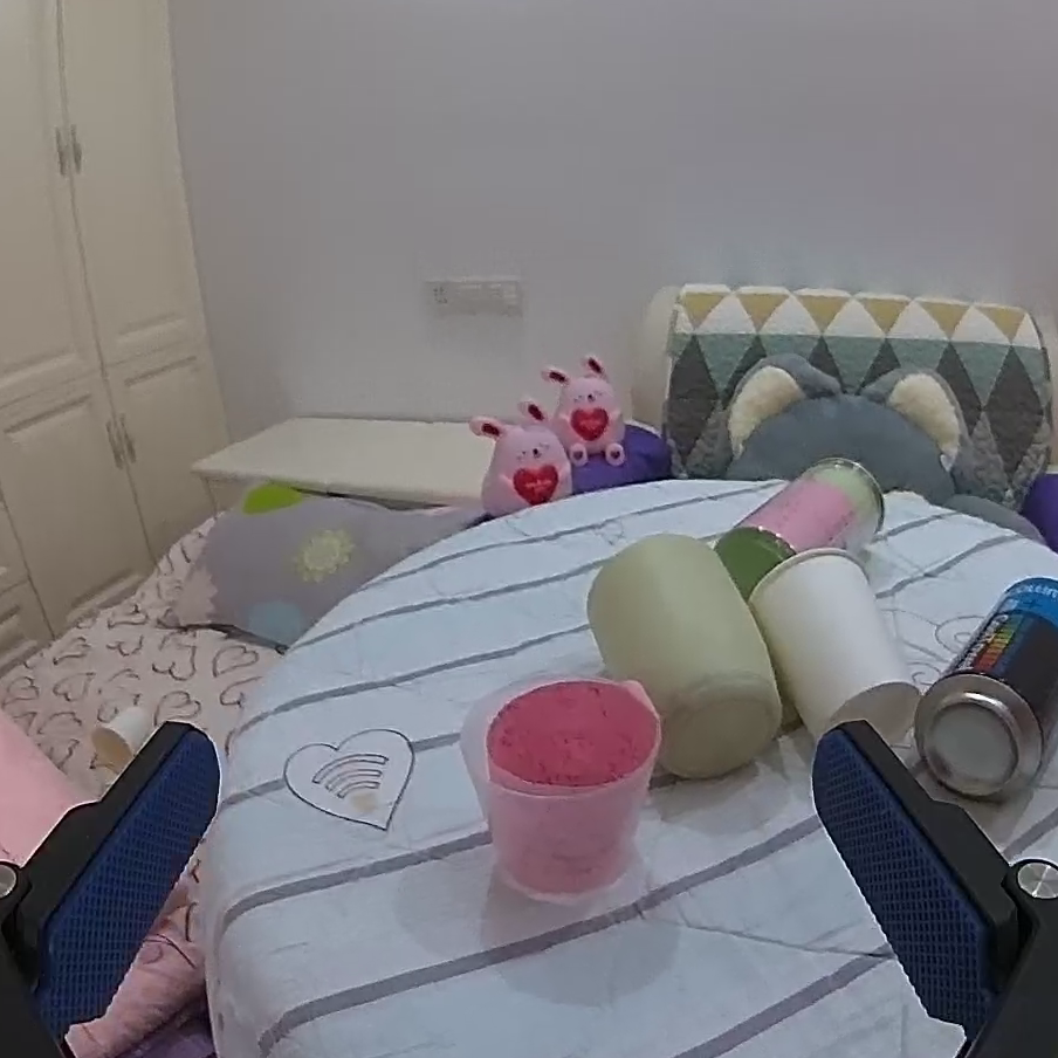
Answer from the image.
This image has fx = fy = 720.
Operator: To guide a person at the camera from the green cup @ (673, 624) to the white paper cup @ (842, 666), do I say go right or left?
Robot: Right.
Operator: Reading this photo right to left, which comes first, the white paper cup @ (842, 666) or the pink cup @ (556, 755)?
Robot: The white paper cup.
